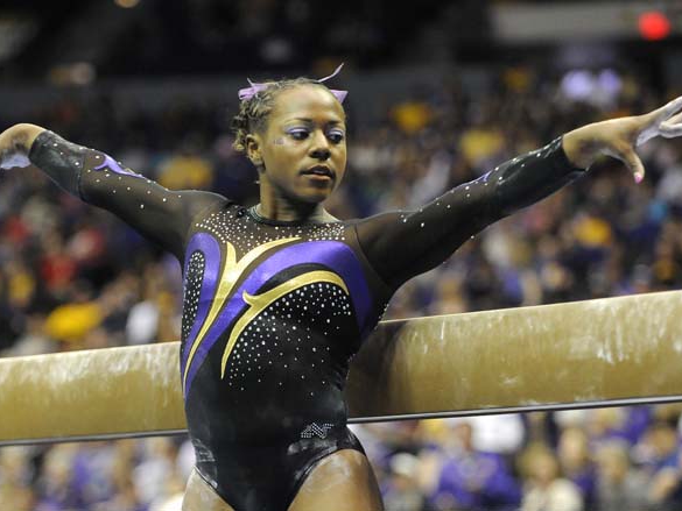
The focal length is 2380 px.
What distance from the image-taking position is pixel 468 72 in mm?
27554

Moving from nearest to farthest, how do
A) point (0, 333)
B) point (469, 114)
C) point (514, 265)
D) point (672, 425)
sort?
point (672, 425), point (514, 265), point (0, 333), point (469, 114)

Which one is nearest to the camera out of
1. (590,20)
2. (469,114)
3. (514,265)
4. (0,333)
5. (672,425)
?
(672,425)

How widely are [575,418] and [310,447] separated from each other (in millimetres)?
7794

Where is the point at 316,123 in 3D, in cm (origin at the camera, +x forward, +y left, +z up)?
(538, 6, 30)

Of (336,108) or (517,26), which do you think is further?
(517,26)

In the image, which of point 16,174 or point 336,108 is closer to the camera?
point 336,108

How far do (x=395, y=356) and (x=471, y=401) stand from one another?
0.24m

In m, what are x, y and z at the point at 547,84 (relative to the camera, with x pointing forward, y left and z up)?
(25.20, -2.19, 1.82)

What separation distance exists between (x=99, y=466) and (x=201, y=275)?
9.59 meters

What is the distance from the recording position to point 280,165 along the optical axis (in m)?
5.40

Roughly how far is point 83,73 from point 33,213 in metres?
7.74

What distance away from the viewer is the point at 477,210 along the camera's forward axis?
4962mm

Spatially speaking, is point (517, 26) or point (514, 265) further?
point (517, 26)

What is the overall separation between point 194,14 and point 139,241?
9.26 metres

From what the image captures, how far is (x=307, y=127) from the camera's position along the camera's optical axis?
5371 mm

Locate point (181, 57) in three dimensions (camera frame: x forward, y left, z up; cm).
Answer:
(3027, 203, 252)

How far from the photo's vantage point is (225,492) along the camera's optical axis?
17.3ft

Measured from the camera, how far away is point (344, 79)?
27938mm

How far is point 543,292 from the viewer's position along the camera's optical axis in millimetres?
16022

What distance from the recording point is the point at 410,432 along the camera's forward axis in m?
14.1

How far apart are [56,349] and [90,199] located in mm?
13838

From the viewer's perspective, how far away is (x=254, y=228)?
17.8 feet
